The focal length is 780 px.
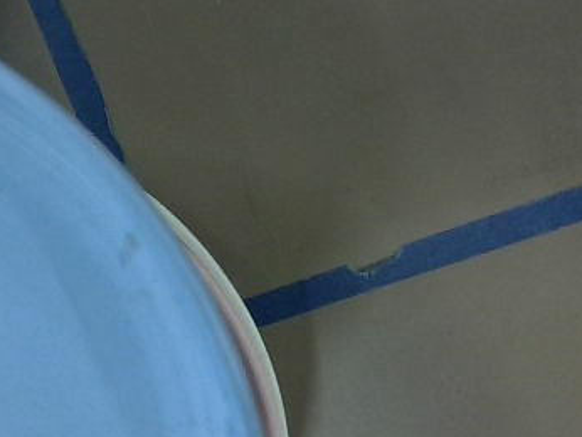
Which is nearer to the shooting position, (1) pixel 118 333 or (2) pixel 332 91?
(1) pixel 118 333

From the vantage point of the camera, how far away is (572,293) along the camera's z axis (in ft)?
0.76

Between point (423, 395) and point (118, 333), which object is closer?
point (118, 333)

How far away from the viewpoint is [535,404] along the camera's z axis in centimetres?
23.7

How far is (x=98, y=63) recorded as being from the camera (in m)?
0.22

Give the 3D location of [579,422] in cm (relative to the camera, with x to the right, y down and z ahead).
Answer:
(8.3, 6.0, 23.8)

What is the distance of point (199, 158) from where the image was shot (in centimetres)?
22.7

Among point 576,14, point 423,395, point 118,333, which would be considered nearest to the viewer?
point 118,333

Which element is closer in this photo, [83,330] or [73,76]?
[83,330]

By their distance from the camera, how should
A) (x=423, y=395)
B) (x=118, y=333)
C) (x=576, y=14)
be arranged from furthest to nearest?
(x=423, y=395) → (x=576, y=14) → (x=118, y=333)

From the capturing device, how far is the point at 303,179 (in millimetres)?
227

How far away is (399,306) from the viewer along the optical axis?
233 mm

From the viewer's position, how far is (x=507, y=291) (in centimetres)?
23.1

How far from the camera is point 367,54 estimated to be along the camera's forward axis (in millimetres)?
220

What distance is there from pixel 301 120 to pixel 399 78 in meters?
0.03

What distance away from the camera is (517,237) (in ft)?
0.75

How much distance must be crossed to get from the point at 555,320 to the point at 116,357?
13.2 centimetres

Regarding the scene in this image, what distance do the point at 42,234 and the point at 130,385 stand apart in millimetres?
37

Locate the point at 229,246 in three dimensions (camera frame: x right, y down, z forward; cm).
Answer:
(-1.8, 0.8, 23.1)

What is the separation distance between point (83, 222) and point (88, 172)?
0.43 inches

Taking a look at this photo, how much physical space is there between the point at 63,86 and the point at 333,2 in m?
0.08

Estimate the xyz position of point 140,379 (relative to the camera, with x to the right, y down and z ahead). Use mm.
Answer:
(-31, 34, 161)
